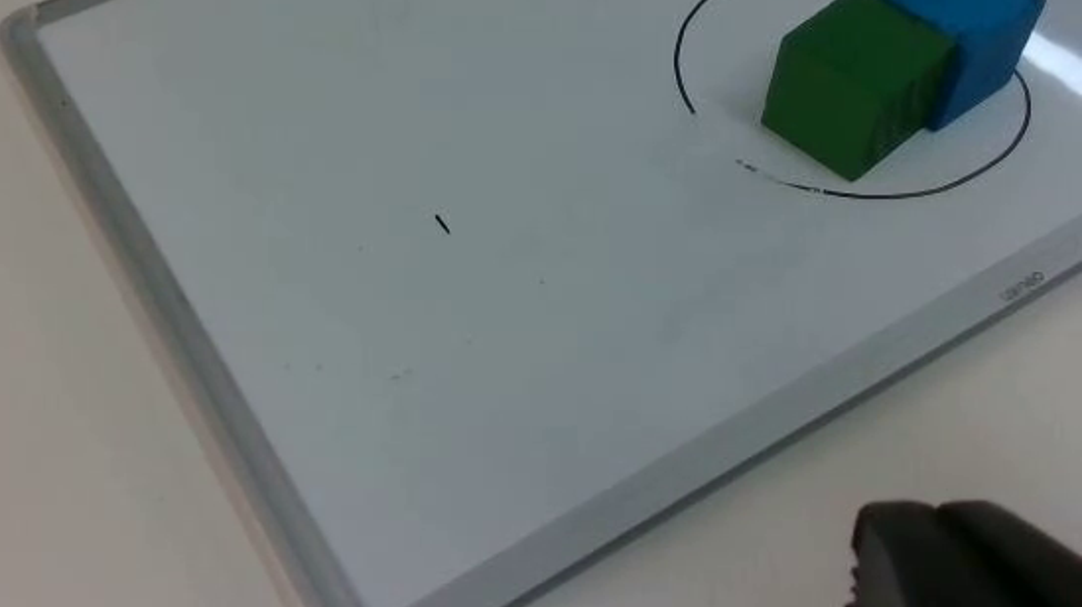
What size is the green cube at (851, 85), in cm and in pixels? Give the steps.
True size ~ 6.8 cm
Opposite edges: (810, 154), (897, 9)
Size in the image = sqrt((897 - 810)**2 + (154 - 9)**2) = 169 px
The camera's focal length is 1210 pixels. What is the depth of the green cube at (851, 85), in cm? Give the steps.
Depth = focal length * true size / size in the image = 1210 * 6.8 / 169 = 48.7 cm
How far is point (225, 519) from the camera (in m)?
0.425
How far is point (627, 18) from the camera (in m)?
0.585
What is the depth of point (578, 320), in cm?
47.2
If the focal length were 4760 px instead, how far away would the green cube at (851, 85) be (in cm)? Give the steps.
Depth = focal length * true size / size in the image = 4760 * 6.8 / 169 = 191.5 cm
